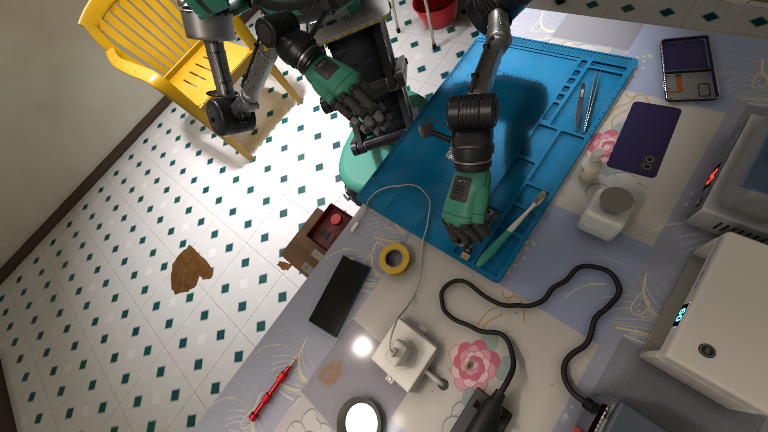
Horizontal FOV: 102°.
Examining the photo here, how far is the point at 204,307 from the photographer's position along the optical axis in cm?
161.0

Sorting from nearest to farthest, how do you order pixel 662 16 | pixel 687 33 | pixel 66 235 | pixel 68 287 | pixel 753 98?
pixel 753 98 → pixel 687 33 → pixel 662 16 → pixel 68 287 → pixel 66 235

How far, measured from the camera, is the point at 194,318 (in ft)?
5.25

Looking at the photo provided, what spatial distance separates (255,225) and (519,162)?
4.859 ft

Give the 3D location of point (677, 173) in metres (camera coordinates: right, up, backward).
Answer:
(0.500, 0.072, -0.534)

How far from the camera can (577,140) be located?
610mm

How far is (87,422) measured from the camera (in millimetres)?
1549

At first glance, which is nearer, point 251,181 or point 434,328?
point 434,328

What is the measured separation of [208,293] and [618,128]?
1809 mm

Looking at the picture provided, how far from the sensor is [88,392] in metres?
1.62

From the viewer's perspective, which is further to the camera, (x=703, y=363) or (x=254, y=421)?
(x=254, y=421)

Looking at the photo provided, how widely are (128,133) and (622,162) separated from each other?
10.200 feet

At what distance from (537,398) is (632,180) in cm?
40.4

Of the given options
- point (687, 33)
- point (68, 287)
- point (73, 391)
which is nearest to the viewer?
point (687, 33)

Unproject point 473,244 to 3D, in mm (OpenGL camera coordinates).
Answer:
(166, -53, -581)

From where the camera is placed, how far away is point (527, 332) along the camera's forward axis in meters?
0.51

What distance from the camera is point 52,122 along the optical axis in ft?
6.90

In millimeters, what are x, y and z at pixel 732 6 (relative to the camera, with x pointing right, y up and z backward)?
(1523, 916, -1370)

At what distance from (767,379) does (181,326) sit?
1968mm

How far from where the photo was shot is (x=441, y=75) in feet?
5.72

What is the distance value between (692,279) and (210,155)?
93.23 inches

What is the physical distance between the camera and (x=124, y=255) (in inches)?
77.65

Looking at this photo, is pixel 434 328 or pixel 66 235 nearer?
pixel 434 328
